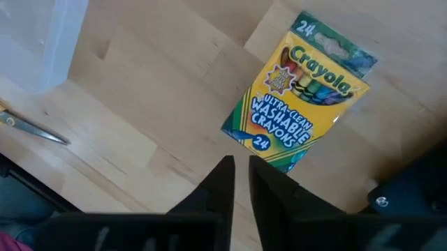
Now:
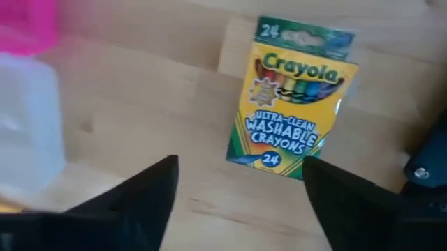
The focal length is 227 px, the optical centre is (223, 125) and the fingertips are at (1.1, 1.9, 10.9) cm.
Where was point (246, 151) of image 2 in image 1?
[242, 127]
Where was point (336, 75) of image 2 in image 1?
[348, 88]
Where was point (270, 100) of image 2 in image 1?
[282, 88]
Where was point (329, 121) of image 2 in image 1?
[325, 127]
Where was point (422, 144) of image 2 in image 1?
[393, 178]
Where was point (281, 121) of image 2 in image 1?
[284, 111]
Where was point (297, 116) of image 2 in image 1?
[299, 112]
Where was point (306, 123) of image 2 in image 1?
[305, 121]
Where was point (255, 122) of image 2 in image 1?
[261, 104]
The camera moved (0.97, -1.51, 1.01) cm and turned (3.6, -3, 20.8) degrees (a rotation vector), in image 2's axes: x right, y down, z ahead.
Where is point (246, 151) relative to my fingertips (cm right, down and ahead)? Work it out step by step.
Same point in image 1: (242, 127)
Lens distortion: small
With the camera's turn undone = (242, 127) rotated by (-3.6, 3, -20.8) degrees = (256, 132)
Parallax in y = 132 - 151 = -19 px
Pixels from centre = 132 - 125 = 7 px
Depth = (focal length · move down - pixels from centre · move ahead) / parallax = (227 · (-1.51) - 7 · 1.01) / (-19) = (-342.77 - 7.07) / (-19) = -349.84 / (-19) = 18.4 cm
Right of the camera = (x - centre x) · depth / focal length = (246 - 223) · 18.4 / 227 = 1.9 cm
Down from the camera = (y - centre y) · depth / focal length = (151 - 125) · 18.4 / 227 = 2.1 cm
From the fingertips = (right, down, depth) - fingertips = (1.9, 2.1, 18.4) - (1.1, 1.9, 10.9) = (0.8, 0.2, 7.5) cm
Between the fingers? no
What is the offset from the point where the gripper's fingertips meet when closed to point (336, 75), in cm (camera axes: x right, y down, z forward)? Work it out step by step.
Same point in image 1: (348, 88)
Lens distortion: small
With the camera's turn undone = (348, 88) rotated by (-3.6, 3, -20.8) degrees = (342, 57)
Parallax in y = 57 - 75 = -18 px
Pixels from centre = 57 - 125 = -68 px
Depth = (focal length · move down - pixels from centre · move ahead) / parallax = (227 · (-1.51) - (-68) · 1.01) / (-18) = (-342.77 - (-68.68)) / (-18) = -274.09 / (-18) = 15.2 cm
Right of the camera = (x - centre x) · depth / focal length = (336 - 223) · 15.2 / 227 = 7.6 cm
Down from the camera = (y - centre y) · depth / focal length = (75 - 125) · 15.2 / 227 = -3.3 cm
From the fingertips = (right, down, depth) - fingertips = (7.6, -3.3, 15.2) - (1.1, 1.9, 10.9) = (6.5, -5.2, 4.3) cm
Between the fingers? no
